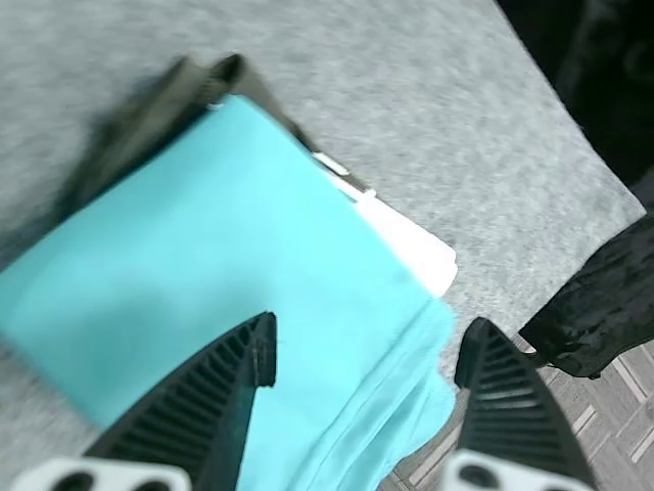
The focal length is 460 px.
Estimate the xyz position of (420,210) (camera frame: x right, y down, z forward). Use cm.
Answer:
(5.3, -2.2, 28.3)

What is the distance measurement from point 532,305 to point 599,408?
3.919 feet

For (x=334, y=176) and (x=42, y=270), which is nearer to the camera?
(x=42, y=270)

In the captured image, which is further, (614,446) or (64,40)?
(614,446)

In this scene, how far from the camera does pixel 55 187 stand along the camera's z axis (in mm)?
232

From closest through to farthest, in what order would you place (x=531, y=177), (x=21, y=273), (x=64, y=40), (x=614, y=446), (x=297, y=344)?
(x=21, y=273)
(x=297, y=344)
(x=64, y=40)
(x=531, y=177)
(x=614, y=446)

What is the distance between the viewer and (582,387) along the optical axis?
1244 mm

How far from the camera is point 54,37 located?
23.2cm

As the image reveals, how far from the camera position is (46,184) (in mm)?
231

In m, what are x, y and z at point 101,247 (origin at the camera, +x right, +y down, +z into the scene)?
(-0.085, 0.000, 0.169)

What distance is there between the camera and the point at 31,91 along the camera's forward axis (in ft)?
0.751

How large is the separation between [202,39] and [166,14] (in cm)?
2.2

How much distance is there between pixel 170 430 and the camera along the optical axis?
0.279 ft

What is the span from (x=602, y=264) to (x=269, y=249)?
1.453 ft

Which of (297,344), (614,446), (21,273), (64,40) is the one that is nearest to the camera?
(21,273)

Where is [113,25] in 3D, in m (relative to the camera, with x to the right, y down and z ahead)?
(-0.114, -0.114, 0.239)

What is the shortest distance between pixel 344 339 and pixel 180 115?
0.126 meters

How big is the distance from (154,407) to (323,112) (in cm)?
21.2

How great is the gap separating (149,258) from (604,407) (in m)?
1.423

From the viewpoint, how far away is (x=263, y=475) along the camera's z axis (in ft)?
0.637

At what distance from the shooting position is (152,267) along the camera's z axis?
0.573ft

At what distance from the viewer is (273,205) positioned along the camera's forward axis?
199 mm

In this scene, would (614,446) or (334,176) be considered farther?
(614,446)
